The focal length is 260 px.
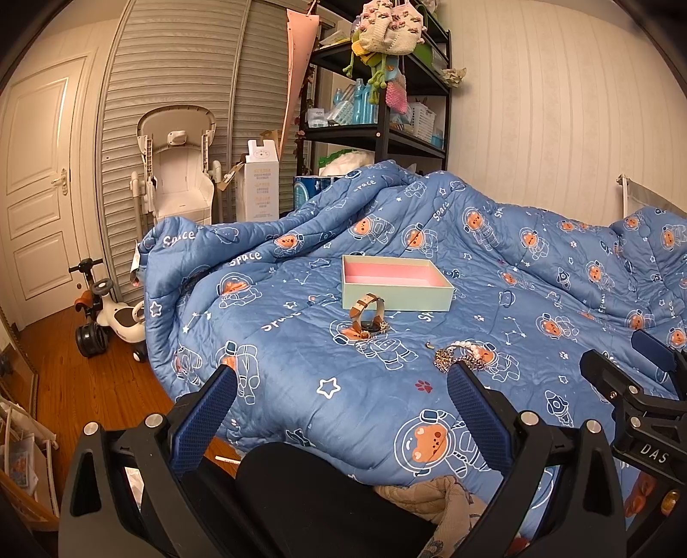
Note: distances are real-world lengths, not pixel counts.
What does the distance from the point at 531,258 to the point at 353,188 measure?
57.0cm

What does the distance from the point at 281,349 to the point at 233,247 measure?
0.960ft

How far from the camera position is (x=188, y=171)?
48.70 inches

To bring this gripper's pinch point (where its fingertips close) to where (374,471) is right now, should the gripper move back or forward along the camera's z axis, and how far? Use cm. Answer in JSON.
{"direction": "forward", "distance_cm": 8.1}

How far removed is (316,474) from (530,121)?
5.863 ft

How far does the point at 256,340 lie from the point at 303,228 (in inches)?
14.36

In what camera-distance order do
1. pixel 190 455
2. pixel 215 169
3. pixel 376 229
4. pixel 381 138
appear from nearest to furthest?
pixel 190 455, pixel 376 229, pixel 381 138, pixel 215 169

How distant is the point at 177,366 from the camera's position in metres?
0.384

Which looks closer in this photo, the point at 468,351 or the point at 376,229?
the point at 468,351

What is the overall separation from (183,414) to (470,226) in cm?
76.7

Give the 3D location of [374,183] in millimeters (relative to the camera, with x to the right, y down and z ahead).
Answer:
(93, -311, 731)

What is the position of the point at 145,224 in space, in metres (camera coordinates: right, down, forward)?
(-1.057, -0.345, 1.087)

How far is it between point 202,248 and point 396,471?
48.0cm

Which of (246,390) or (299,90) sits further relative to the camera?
(299,90)

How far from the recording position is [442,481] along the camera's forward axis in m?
0.175

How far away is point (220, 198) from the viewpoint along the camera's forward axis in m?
1.373

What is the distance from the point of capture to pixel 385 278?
58.4cm

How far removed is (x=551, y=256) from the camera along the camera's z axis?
0.577 m

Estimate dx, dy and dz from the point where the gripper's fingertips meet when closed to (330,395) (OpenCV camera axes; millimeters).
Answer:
(-13, 81, 142)

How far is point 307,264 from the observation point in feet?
2.014

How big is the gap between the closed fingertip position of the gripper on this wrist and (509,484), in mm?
100

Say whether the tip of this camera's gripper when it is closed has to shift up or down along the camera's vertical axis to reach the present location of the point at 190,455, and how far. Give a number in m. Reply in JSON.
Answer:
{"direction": "down", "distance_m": 0.020}

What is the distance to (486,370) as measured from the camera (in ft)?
1.057

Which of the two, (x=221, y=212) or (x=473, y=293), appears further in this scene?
(x=221, y=212)

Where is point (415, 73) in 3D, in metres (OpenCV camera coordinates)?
(0.388, -1.156, 1.015)

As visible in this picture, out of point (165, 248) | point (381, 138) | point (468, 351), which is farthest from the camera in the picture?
point (381, 138)

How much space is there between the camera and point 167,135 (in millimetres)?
1010
